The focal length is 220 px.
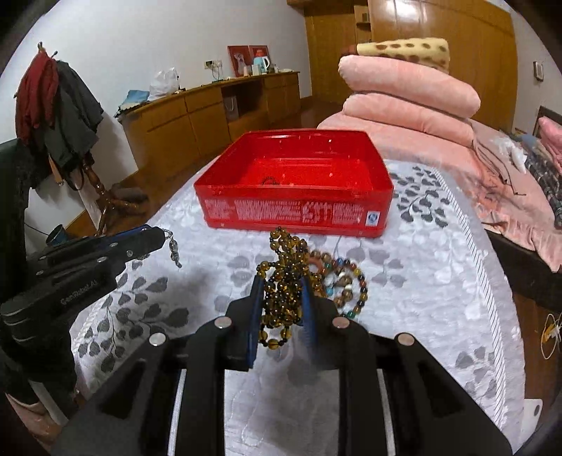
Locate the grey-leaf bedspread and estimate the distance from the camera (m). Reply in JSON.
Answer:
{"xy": [439, 281], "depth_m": 0.190}

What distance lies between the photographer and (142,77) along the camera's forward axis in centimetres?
121.1

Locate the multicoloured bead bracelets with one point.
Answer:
[346, 281]

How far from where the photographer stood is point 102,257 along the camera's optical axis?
0.301 ft

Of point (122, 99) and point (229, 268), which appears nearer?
point (229, 268)

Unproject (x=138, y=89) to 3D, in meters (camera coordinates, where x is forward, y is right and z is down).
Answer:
(1.246, -1.230, -1.212)

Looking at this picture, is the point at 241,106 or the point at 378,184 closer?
the point at 378,184

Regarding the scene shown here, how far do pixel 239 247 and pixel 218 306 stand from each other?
8.2cm

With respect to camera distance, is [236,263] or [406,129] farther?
[406,129]

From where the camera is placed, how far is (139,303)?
0.205 metres

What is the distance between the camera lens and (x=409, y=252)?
0.745 ft

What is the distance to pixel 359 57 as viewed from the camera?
26.27 inches

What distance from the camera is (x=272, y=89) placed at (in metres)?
2.022

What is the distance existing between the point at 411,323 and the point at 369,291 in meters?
0.056

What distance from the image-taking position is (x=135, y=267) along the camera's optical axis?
0.813 ft

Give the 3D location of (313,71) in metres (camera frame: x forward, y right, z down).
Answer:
(3.110, 0.569, -2.888)

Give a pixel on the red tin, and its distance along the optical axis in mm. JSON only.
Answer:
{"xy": [295, 196], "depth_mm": 234}

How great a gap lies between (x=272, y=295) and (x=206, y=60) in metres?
2.501

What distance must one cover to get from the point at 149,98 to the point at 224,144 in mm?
819

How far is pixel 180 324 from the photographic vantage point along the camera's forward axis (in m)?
0.187
